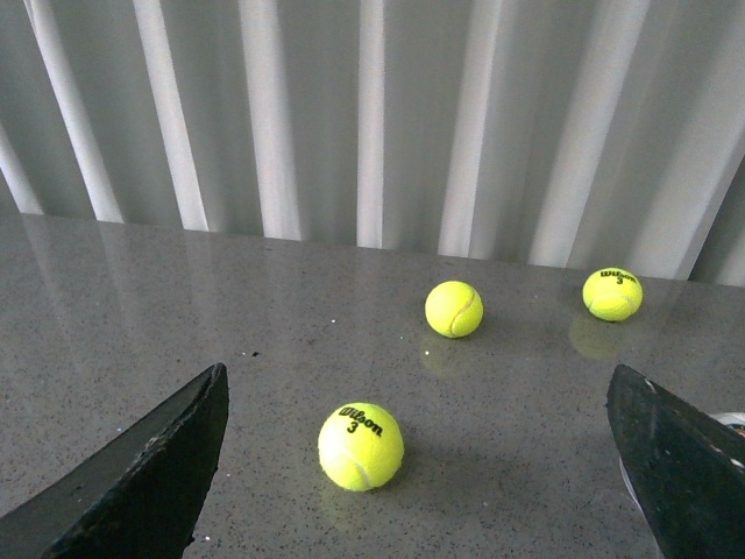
Estimate the distance from the camera to the tennis ball seen at 361,443. Give it in metres. Roughly is fine. Use a full sentence.
The tennis ball seen at 361,443 appears at a camera distance of 0.35 m.
How much should the hand move up or down, in its own frame, to line up with the tennis ball seen at 361,443 (metres)? Roughly is fine. Use a full sentence.
Relative to where the jaws point in the wrist view, the tennis ball seen at 361,443 is 0.20 m down.
Is the gripper more to the left than the tennis ball seen at 361,443 is?
no
